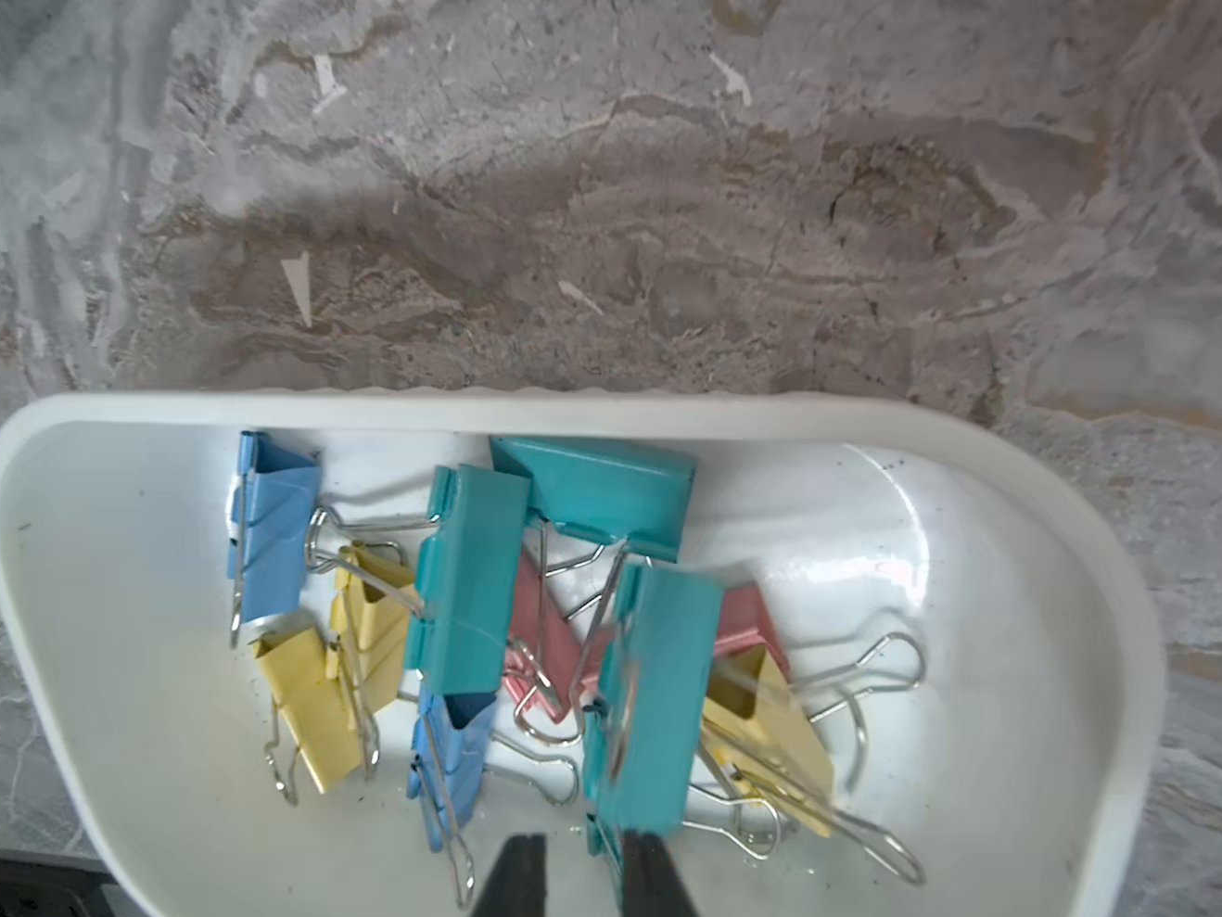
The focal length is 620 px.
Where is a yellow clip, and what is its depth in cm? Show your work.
Position in the image: (293, 664)
Edges: (284, 641), (347, 774)
Span in the image = sqrt((347 - 284)**2 + (774 - 641)**2) = 147 px
Actual span ~ 5.1 cm
Depth = focal length * actual span / span in the image = 620 * 5.1 / 147 = 21.5 cm
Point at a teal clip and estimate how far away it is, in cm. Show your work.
Position in the image: (615, 490)
Edges: (493, 464), (686, 510)
Span in the image = sqrt((686 - 493)**2 + (510 - 464)**2) = 198 px
Actual span ~ 5.1 cm
Depth = focal length * actual span / span in the image = 620 * 5.1 / 198 = 16.0 cm
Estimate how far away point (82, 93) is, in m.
0.178
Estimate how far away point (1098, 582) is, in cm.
8.7
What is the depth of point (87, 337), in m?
0.206
